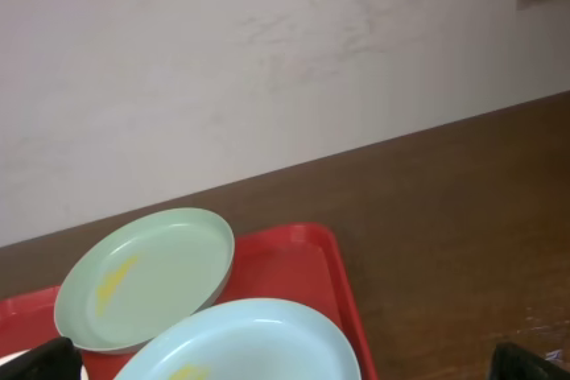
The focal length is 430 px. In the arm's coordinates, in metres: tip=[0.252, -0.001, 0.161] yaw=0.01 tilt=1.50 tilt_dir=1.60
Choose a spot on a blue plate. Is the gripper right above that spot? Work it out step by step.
Blue plate: pixel (239, 378)
Where the gripper would land: below the picture
Error right in the picture: about -0.081 m
Error up in the picture: about 0.147 m
Picture right, in the arm's axes = (cos(yaw), sin(yaw)) = (cos(0.01), sin(0.01)) = (1.000, 0.010)
Picture up, in the arm's axes = (-sin(yaw), cos(yaw)) = (-0.010, 1.000)
Move = error right * picture right + error up * picture up = -0.081 * (1.000, 0.010) + 0.147 * (-0.010, 1.000) = (-0.082, 0.146) m
New position = tip + move = (0.252, -0.001) + (-0.082, 0.146) = (0.170, 0.145) m
Length of the move = sqrt((-0.082)^2 + 0.146^2) = 0.167 m
Lined up (within 0.02 m)? 0.167 >= 0.02, so no
